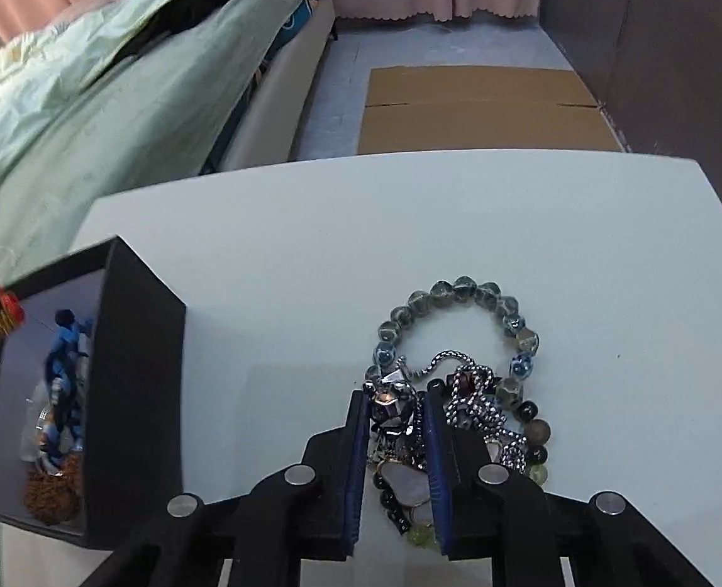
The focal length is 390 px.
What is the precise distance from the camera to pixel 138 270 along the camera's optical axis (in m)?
0.15

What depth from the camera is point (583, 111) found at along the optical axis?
2.901ft

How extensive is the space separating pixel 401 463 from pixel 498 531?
0.203ft

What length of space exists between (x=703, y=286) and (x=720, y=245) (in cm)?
3.7

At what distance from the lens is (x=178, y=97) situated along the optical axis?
0.39 meters

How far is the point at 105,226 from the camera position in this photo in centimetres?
23.7

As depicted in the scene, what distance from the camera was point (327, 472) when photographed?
0.266ft

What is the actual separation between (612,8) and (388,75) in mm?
731

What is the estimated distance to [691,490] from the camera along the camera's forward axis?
0.10m

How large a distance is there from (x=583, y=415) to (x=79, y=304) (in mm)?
239

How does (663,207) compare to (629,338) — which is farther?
(663,207)

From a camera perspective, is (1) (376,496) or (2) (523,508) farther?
(1) (376,496)

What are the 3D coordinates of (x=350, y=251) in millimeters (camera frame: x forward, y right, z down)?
(183, -5, -20)

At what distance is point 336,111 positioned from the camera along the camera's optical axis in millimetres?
1032

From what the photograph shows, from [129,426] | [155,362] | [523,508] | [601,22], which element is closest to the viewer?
[523,508]

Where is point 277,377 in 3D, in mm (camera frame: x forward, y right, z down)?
(157, -36, 35)

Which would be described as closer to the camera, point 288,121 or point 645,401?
point 645,401

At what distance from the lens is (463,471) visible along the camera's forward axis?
79 millimetres

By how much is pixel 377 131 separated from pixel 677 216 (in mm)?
888

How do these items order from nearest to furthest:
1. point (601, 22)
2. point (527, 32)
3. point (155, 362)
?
point (155, 362)
point (601, 22)
point (527, 32)

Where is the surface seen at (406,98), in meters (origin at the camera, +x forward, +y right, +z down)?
(1.012, 0.122, -0.564)

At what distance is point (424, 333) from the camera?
0.15 metres

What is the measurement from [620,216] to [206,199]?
239 mm
